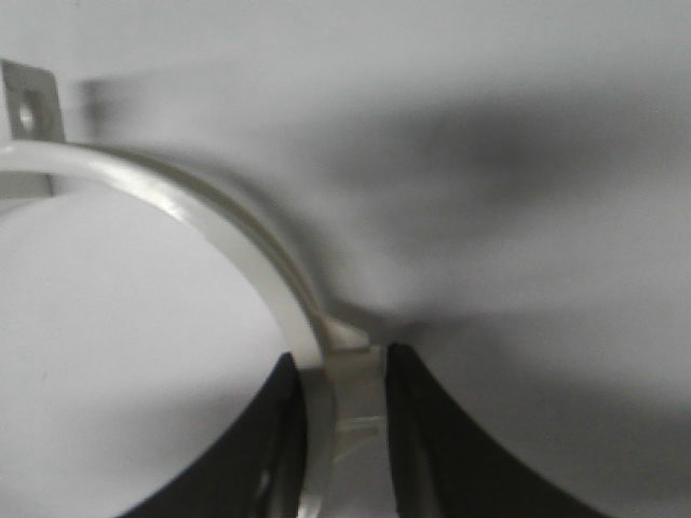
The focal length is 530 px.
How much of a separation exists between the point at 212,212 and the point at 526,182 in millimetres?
70

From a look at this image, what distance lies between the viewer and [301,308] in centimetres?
10.3

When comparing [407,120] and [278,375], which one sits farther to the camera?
[407,120]

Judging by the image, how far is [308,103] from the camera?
12.2 cm

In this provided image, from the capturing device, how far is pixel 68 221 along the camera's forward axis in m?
0.129

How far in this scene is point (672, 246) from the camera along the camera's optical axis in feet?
0.397

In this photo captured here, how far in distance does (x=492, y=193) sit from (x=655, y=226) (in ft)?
0.121

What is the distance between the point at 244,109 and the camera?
4.84 inches

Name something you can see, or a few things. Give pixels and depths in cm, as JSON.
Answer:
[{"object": "clamp wall", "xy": [336, 390], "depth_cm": 10.8}]

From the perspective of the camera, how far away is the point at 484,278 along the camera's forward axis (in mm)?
124

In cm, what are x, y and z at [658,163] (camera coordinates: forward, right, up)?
(11.9, 7.0, 1.8)

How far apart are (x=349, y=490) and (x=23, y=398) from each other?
3.33 inches

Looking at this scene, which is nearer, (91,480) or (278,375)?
(278,375)

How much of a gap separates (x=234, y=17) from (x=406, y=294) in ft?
0.244

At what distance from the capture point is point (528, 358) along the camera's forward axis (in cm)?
12.5

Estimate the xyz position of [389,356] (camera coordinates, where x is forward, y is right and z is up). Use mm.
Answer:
(109, 10, -23)

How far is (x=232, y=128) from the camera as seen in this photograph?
12.3 cm
